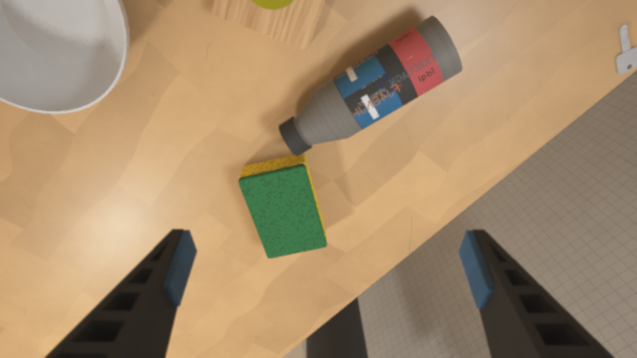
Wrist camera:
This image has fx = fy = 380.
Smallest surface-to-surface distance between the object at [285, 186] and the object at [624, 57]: 27.0 centimetres
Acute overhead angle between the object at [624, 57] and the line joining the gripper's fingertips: 62°
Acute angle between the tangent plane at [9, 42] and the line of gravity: 48°
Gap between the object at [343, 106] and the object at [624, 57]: 13.7 centimetres
